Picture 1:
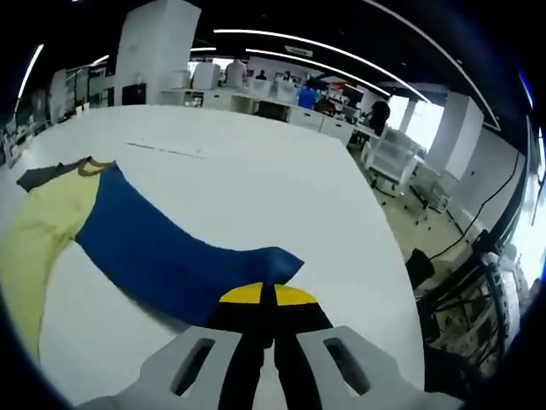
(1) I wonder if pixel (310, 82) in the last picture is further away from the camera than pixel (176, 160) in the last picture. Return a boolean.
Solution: True
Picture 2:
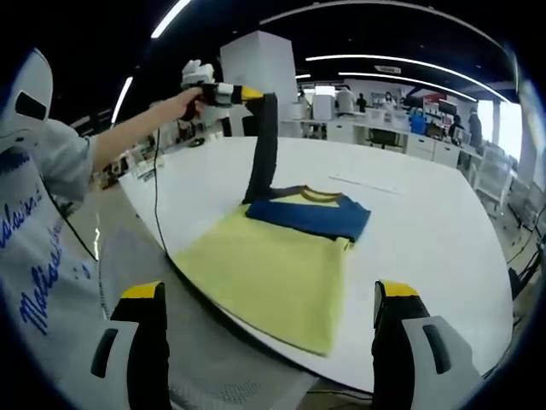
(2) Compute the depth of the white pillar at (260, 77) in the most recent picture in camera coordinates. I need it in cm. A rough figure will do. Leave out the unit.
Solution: 251
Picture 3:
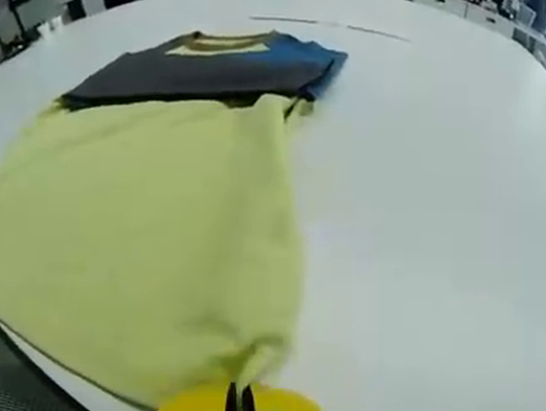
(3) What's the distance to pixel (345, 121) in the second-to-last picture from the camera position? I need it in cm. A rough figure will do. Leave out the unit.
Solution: 225
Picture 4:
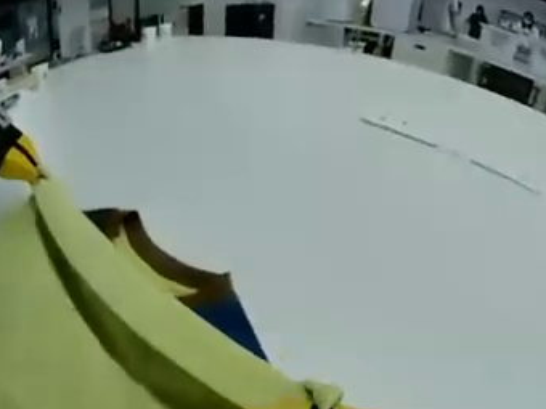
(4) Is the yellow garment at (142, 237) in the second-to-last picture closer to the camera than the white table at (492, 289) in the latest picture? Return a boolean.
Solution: True
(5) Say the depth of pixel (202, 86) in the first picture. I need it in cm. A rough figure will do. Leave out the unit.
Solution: 193
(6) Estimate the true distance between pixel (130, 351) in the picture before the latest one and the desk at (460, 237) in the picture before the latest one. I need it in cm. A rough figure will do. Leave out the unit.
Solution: 19
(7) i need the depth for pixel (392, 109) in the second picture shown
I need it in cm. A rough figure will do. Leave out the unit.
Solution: 172
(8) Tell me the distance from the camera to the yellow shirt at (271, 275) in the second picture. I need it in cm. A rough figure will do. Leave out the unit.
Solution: 32
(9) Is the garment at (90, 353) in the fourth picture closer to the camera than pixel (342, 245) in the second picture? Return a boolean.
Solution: True
